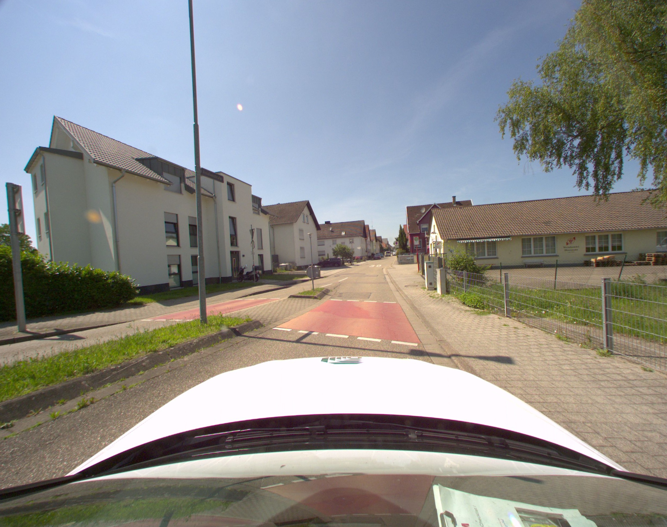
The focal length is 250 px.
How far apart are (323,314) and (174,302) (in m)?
8.14

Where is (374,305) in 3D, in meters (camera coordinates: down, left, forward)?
(1.53, -1.27, 8.83)

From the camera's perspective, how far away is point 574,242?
69.3 feet

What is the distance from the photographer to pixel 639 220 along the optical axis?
2035 centimetres

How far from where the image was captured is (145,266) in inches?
584

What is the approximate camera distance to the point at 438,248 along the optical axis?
78.9ft

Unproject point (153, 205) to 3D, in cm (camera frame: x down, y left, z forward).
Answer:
(-347, 1153, 1555)

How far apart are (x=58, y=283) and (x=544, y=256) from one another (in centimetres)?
3081

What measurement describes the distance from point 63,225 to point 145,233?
4556 mm

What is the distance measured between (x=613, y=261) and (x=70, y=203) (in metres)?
38.1

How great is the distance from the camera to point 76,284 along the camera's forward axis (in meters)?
9.36

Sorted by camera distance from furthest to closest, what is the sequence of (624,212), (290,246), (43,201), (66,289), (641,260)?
(290,246) → (624,212) → (641,260) → (43,201) → (66,289)

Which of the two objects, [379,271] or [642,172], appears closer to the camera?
[642,172]

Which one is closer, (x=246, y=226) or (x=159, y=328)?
(x=159, y=328)

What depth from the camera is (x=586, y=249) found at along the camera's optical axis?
21.0m

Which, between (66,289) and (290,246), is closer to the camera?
(66,289)

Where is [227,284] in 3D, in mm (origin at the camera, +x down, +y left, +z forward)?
(1645, 8183, 18432)

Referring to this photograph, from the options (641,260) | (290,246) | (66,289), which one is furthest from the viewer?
(290,246)

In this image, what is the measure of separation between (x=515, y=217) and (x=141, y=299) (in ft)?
98.7

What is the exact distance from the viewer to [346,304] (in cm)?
904

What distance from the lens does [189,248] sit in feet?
59.0

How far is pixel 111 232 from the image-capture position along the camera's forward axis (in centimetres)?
1322

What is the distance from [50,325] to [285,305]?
6.92 m
